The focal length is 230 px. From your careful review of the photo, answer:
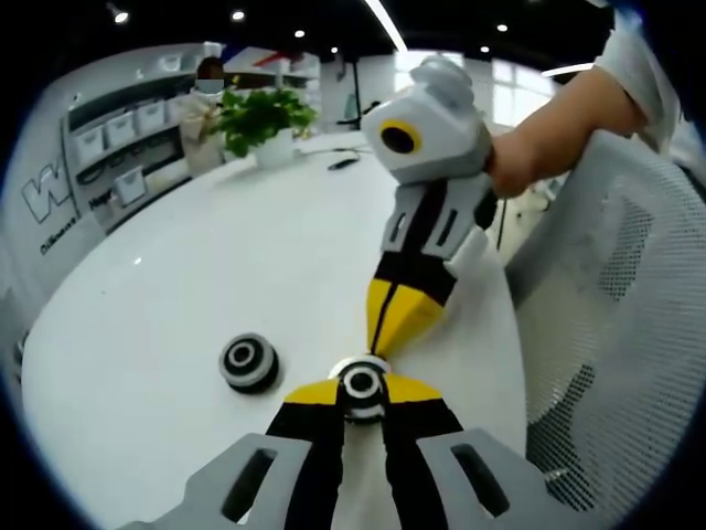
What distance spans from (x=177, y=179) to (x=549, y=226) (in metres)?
2.742

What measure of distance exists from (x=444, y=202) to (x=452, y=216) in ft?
0.073

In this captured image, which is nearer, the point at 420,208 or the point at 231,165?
the point at 420,208

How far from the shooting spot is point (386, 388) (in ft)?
0.322

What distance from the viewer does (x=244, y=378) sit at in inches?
4.98

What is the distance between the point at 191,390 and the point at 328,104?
219.83 inches

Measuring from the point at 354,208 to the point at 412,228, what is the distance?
0.727 ft

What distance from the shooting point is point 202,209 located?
1.537 ft

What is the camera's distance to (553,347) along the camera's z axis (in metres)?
0.152

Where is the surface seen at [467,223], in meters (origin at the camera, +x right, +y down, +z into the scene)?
(0.061, -0.027, 0.120)

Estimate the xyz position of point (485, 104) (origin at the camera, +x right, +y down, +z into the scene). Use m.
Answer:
(2.675, -3.503, 3.445)

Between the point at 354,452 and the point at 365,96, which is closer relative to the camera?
the point at 354,452

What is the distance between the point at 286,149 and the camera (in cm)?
68.8

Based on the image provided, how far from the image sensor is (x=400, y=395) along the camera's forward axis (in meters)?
0.088

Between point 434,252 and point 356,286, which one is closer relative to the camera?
point 434,252

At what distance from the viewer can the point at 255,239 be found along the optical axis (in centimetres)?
30.8

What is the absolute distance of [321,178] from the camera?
520 millimetres

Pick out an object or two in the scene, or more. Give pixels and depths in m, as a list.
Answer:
- small metal wheel (362,381): 0.124 m
